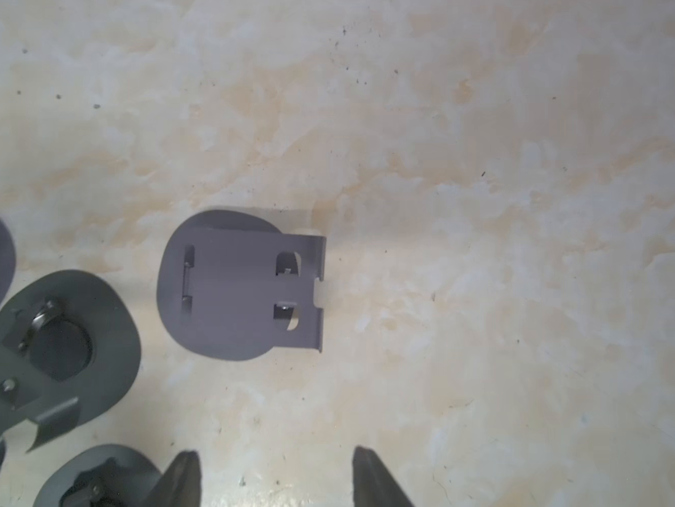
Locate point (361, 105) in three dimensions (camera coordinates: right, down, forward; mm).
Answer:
(12, -84, 218)

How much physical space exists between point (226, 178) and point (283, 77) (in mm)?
68

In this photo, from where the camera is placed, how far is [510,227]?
23.3 centimetres

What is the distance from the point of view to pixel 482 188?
23.1 centimetres

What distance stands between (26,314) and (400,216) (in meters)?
0.225

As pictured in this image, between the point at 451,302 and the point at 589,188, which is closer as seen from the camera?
the point at 451,302

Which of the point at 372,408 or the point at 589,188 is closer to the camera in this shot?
the point at 372,408

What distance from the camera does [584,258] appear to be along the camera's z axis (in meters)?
0.242

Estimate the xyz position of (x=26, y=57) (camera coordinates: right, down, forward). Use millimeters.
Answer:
(-185, -109, 177)

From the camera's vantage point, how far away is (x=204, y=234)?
0.178m

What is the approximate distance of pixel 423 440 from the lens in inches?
8.44

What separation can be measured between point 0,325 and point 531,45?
0.356m

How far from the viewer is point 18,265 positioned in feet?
0.556

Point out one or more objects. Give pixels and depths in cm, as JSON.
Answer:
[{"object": "stand", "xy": [241, 285], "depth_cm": 17.9}]

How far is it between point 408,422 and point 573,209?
0.527 ft

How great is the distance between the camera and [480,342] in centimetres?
22.5

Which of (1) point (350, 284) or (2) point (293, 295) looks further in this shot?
(1) point (350, 284)

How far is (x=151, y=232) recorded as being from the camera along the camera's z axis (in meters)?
0.188
